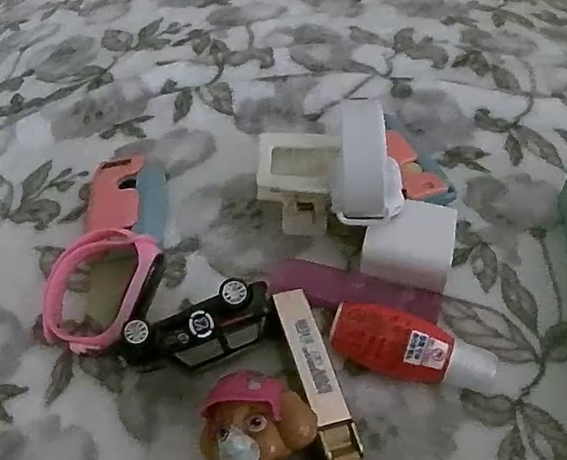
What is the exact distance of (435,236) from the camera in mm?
245

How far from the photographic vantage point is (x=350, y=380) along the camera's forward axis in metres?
0.228

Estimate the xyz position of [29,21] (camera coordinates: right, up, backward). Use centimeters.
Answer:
(-25.5, 23.5, -48.8)

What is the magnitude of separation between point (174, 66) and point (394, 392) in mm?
276

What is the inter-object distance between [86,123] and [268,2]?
0.681 feet

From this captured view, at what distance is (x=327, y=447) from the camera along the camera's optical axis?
18.9 centimetres

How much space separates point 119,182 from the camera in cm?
28.9

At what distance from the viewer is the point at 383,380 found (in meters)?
0.228

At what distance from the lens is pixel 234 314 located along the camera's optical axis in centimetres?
22.0

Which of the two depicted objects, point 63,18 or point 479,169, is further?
point 63,18

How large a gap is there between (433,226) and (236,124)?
0.152 m

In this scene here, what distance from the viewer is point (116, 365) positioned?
23.5cm

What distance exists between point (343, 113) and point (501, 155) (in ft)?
0.465

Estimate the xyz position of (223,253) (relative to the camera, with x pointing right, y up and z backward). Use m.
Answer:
(-0.031, -0.012, -0.275)

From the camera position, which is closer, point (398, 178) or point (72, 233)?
point (398, 178)

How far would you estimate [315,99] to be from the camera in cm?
34.5

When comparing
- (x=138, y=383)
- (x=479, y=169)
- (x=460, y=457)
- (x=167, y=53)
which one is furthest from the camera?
(x=167, y=53)

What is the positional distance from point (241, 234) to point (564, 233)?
186 mm

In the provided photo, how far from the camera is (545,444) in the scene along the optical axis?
205mm

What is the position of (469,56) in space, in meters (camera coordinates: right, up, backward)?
(0.144, 0.140, -0.383)

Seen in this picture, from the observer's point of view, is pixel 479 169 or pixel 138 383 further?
pixel 479 169

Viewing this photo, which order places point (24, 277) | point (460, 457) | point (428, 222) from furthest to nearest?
point (24, 277), point (428, 222), point (460, 457)

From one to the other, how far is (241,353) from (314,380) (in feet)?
0.143
